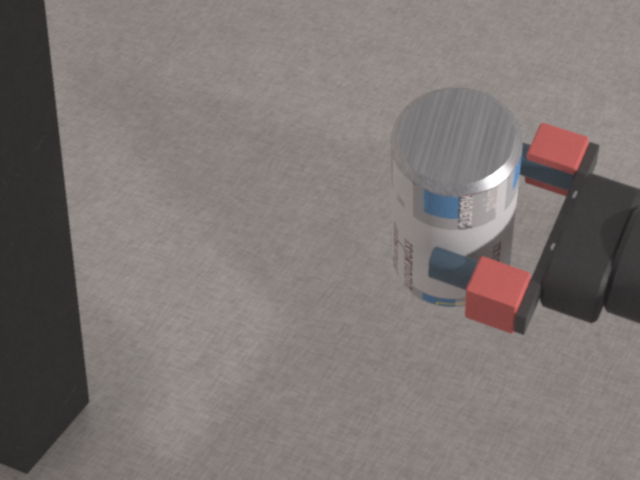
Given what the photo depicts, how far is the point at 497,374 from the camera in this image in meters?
2.06

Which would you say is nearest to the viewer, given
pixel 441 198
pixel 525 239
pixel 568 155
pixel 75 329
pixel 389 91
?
pixel 441 198

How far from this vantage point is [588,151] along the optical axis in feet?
2.92

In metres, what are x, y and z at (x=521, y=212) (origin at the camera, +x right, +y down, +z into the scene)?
(0.279, -0.038, 2.312)

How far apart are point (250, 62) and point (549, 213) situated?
0.57 metres

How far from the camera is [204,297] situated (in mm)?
2169

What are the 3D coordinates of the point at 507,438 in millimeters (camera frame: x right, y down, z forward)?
(222, 235, 1975)

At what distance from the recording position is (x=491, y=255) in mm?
883

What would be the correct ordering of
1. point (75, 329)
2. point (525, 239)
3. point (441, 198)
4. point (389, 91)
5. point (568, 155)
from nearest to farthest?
point (441, 198), point (568, 155), point (75, 329), point (525, 239), point (389, 91)

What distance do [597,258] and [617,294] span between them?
21 millimetres

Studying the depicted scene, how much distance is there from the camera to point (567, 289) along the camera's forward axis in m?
0.84

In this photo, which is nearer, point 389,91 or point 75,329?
point 75,329

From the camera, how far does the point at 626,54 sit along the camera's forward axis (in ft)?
8.62

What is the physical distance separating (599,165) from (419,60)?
36.8cm

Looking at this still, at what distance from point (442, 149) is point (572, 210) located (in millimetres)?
79

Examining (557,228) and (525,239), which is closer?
(557,228)

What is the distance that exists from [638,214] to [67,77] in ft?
5.97

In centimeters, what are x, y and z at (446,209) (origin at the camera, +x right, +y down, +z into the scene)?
(6.3, -1.5, 83.4)

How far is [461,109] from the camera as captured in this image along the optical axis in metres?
0.84

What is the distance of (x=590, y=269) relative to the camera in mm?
838

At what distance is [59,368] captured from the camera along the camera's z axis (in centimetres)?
191.6

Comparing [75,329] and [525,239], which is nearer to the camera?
[75,329]

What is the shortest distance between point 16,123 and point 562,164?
0.91 metres
